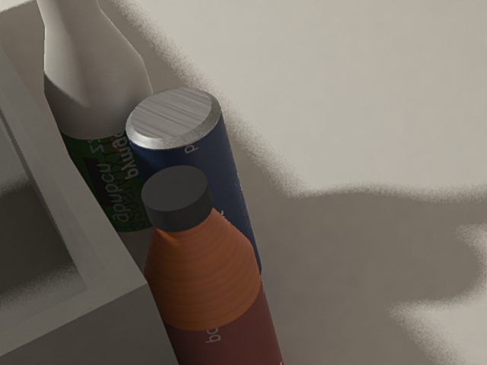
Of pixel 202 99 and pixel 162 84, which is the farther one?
pixel 162 84

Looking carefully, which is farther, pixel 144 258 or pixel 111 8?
pixel 111 8

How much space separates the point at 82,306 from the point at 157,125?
16.2cm

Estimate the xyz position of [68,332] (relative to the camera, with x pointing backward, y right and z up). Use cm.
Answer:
(-37.6, -6.8, -5.8)

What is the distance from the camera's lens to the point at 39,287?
634 millimetres

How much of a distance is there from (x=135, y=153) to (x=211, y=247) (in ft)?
0.360

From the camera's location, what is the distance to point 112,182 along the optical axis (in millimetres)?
574

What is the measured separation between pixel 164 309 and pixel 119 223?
0.155m

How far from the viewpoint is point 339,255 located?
23.93 inches

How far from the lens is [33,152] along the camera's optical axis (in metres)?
0.499

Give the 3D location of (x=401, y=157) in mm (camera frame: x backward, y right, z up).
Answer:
(-665, 108, 17)

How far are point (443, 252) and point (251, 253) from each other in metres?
0.180

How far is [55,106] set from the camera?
54.7 centimetres

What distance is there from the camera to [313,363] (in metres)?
0.549

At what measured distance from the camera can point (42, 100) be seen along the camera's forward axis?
0.805 metres

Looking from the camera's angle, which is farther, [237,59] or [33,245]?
[237,59]

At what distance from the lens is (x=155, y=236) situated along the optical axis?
0.441 m
